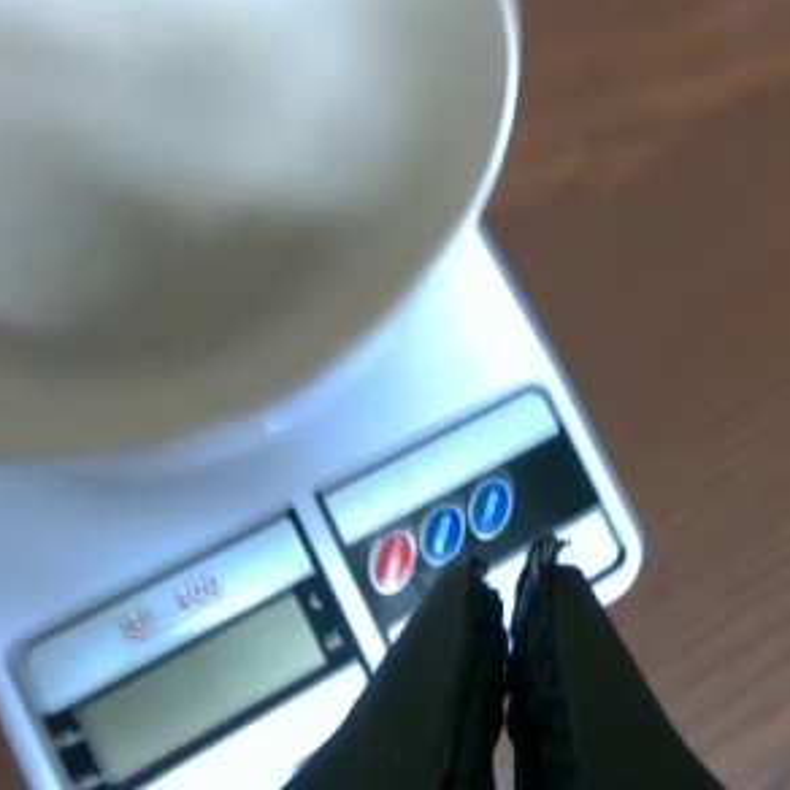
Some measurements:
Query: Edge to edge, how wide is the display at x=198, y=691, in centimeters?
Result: 2.0
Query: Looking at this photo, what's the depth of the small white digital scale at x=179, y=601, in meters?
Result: 0.203
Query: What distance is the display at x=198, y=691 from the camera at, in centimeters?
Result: 20.0
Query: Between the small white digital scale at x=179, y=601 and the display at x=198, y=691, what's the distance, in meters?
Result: 0.020
